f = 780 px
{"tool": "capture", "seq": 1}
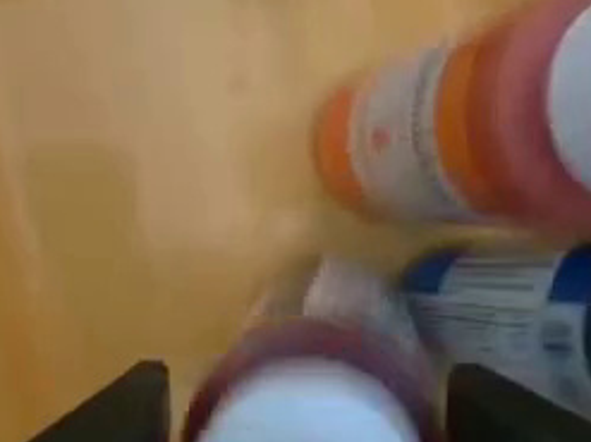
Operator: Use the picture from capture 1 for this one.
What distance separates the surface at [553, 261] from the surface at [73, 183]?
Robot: 0.098 meters.
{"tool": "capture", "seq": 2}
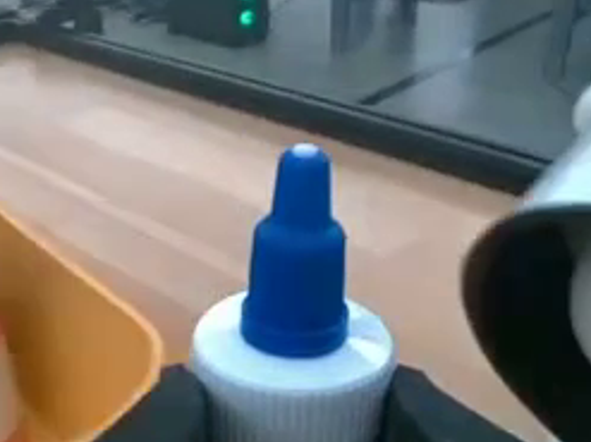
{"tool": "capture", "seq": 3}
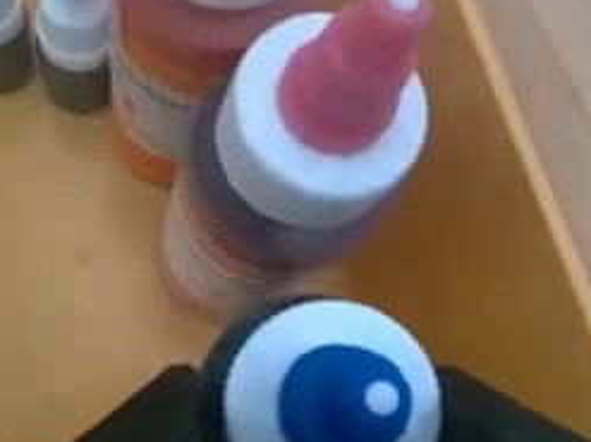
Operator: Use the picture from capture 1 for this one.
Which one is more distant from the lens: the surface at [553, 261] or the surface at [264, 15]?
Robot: The surface at [264, 15].
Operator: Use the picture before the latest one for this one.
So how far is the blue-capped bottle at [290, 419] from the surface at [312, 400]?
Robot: 0.004 meters.
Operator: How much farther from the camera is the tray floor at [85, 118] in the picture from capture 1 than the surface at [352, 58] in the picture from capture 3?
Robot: 0.075 meters.
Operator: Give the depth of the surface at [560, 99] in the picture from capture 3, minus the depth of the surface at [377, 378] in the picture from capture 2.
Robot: 0.139 meters.
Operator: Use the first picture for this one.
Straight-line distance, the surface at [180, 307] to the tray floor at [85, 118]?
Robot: 0.046 meters.
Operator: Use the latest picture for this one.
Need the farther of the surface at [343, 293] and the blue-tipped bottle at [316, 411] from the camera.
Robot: The surface at [343, 293].
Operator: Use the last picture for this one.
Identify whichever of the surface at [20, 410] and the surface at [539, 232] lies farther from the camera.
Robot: The surface at [20, 410].
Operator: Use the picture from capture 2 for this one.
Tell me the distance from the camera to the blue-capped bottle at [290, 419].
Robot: 0.092 meters.
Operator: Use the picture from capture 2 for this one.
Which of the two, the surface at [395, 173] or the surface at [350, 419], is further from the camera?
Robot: The surface at [395, 173].
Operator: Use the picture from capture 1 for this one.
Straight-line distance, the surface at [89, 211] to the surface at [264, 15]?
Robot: 0.059 meters.
